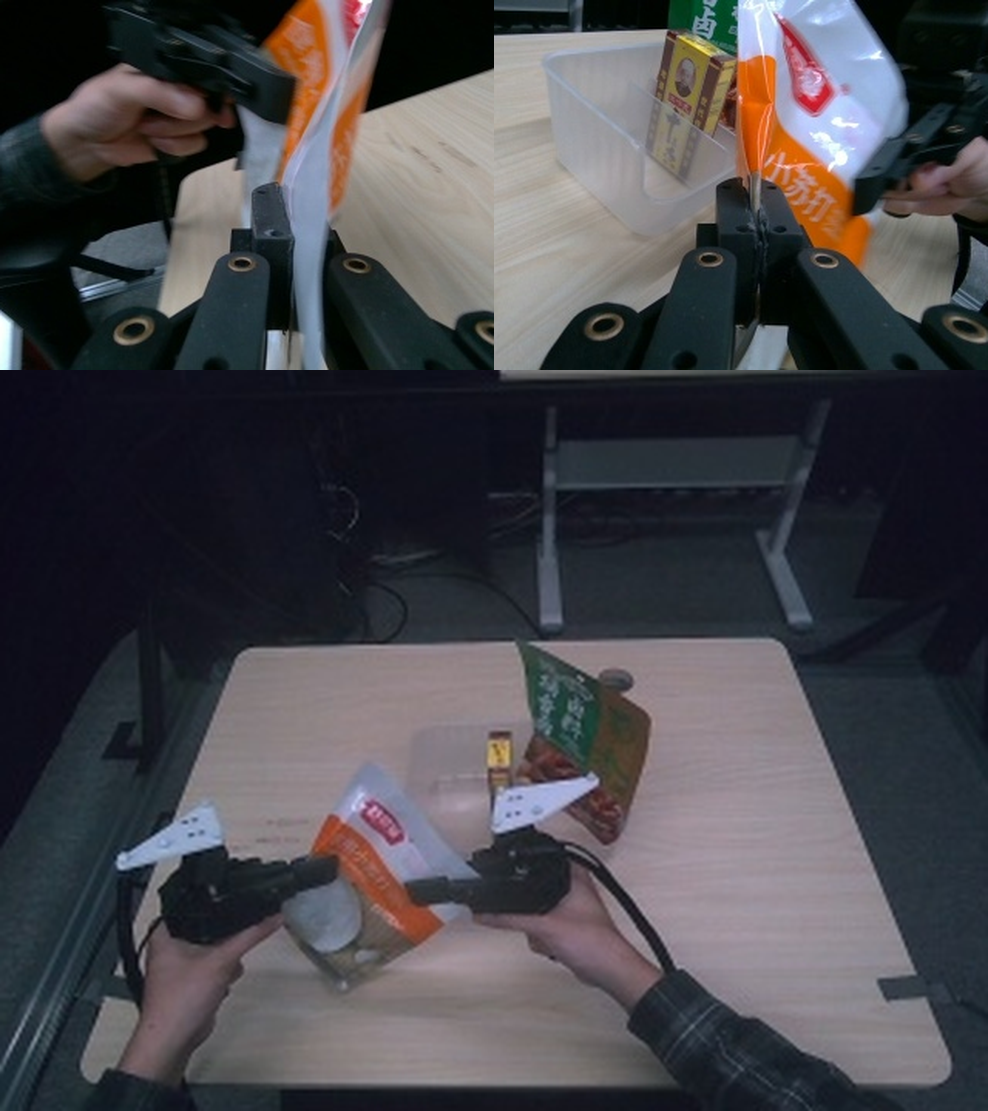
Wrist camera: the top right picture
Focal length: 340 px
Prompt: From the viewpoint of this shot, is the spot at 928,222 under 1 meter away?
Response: yes

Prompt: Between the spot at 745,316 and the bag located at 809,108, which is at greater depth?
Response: Looks like the bag located at 809,108.

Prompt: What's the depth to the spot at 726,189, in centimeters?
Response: Roughly 11.0 centimeters from the viewpoint.

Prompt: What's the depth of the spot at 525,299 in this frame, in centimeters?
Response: Roughly 19.6 centimeters from the viewpoint.

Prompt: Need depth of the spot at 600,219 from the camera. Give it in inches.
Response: 10.2 inches, roughly.

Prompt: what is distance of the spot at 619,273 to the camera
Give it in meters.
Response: Its depth is about 0.231 meters.

